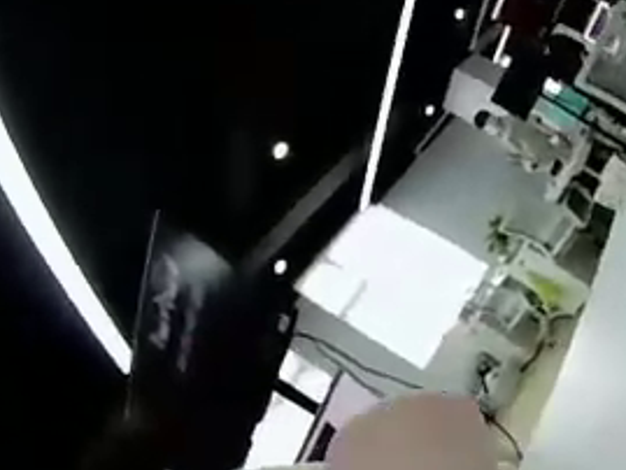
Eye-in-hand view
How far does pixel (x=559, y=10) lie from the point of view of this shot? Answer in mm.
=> Around 2336 millimetres
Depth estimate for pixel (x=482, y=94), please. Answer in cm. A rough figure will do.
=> Around 571 centimetres
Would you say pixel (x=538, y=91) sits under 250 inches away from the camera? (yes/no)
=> Yes
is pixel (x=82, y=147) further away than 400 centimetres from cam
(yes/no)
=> No
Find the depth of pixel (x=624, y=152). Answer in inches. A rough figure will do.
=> Around 137 inches
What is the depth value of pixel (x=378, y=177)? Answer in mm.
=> Around 5703 millimetres
